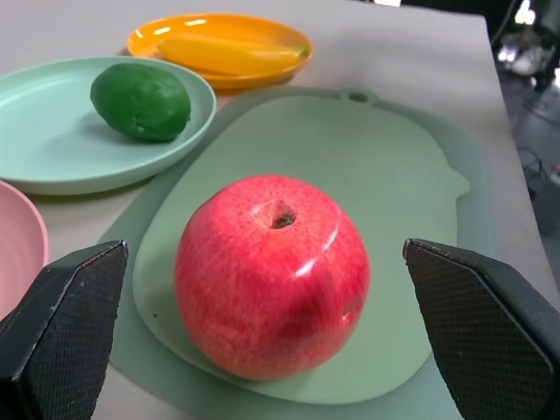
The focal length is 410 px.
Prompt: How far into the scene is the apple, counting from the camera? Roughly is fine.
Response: ~13 cm

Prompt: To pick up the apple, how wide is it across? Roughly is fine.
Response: ~7 cm

